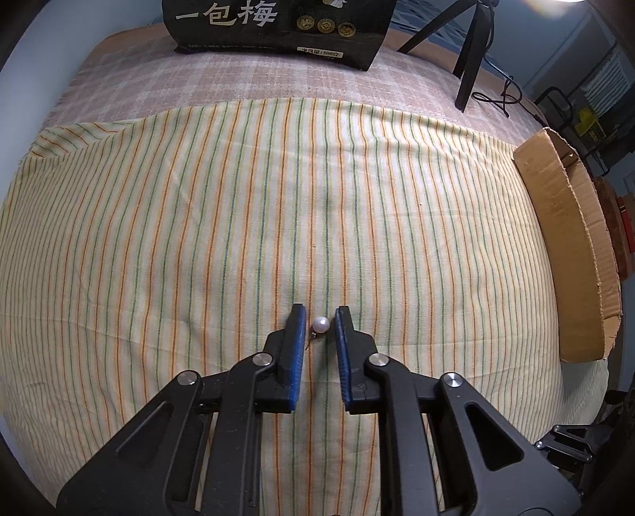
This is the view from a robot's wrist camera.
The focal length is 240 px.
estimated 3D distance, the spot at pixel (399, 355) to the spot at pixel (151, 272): 0.146 m
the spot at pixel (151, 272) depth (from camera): 0.112 m
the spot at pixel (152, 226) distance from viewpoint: 0.119 m
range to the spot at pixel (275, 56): 0.187 m
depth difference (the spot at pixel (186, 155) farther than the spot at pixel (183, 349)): 0.030 m
